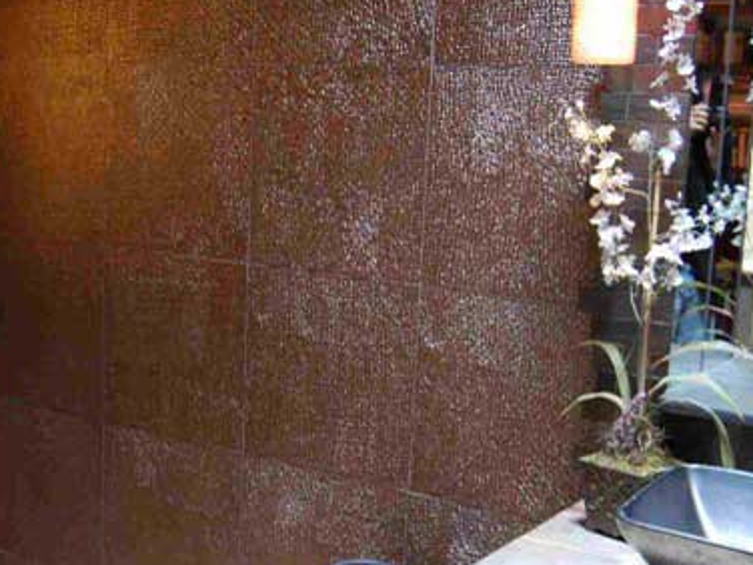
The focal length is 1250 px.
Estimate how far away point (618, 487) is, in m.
2.35
